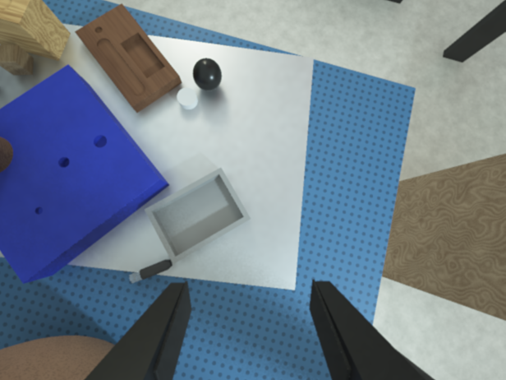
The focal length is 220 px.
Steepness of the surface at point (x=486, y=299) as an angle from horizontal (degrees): 90 deg
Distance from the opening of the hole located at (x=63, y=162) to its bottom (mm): 10 millimetres
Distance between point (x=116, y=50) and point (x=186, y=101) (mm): 133 millimetres
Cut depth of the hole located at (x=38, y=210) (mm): 5 millimetres
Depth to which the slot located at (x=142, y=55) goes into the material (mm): 9 millimetres
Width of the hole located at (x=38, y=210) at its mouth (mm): 9 millimetres
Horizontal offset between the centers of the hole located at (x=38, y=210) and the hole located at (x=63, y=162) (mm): 65 millimetres
